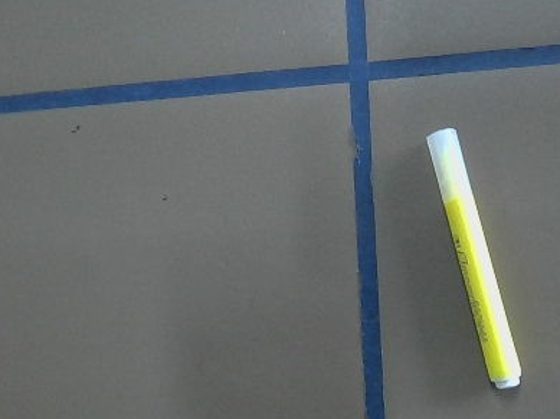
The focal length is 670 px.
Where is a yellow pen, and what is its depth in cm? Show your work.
Position in the image: (472, 254)
Edges: (439, 130), (508, 387)
Apparent size = sqrt((508 - 439)^2 + (387 - 130)^2) = 266 px
Real size: about 13.3 cm
Depth = focal length * real size / apparent size = 670 * 13.3 / 266 = 33.5 cm
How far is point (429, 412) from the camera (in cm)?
34.3
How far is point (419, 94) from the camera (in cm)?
35.1
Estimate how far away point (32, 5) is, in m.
0.378
